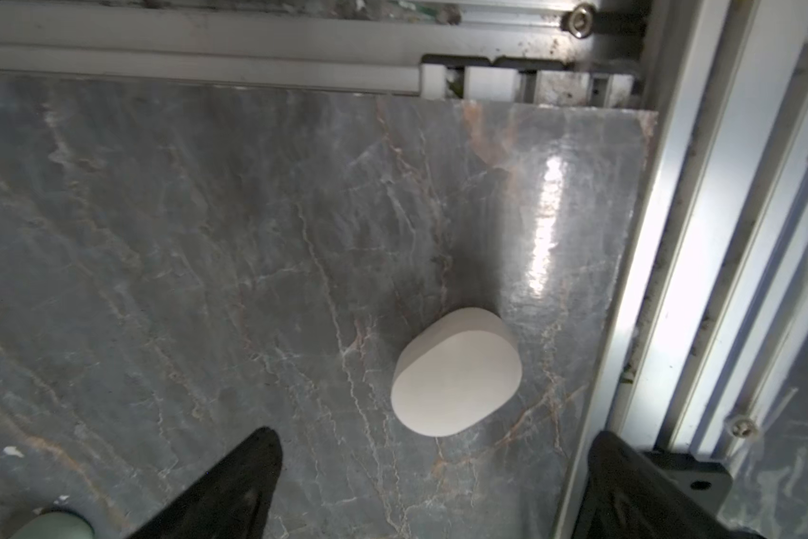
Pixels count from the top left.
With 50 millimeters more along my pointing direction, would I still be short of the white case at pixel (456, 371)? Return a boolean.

False

